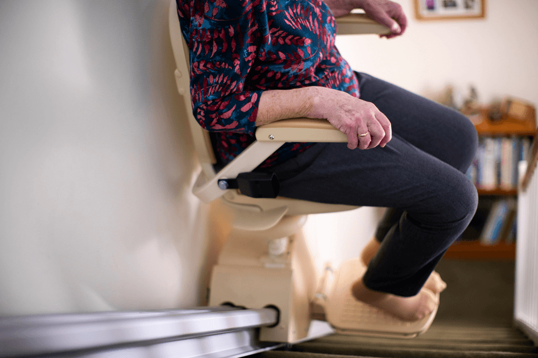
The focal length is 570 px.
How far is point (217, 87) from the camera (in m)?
1.168
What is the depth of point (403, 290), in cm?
152.8
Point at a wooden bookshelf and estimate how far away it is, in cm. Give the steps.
Position in the image: (502, 246)
Edges: (479, 260), (506, 116)
Size in pixels = √((506 - 479)² + (260 - 116)²) = 147 px
Real size ≈ 74.0 cm
Distance from the camera = focal length · real size / size in pixels = 570 · 74.0 / 147 = 286.9 cm
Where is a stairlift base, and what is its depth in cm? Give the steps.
Position in the image: (268, 278)
Edges: (237, 229), (304, 337)
Size in pixels = √((304 - 237)² + (337 - 229)²) = 127 px
Real size ≈ 34.5 cm
Distance from the camera = focal length · real size / size in pixels = 570 · 34.5 / 127 = 154.8 cm
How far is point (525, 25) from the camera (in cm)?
285.8
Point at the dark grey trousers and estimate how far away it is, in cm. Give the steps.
Position in the image: (398, 184)
Edges: (374, 78), (420, 287)
Size in pixels = √((420 - 374)² + (287 - 78)²) = 214 px
Real size ≈ 51.3 cm
Distance from the camera = focal length · real size / size in pixels = 570 · 51.3 / 214 = 136.6 cm
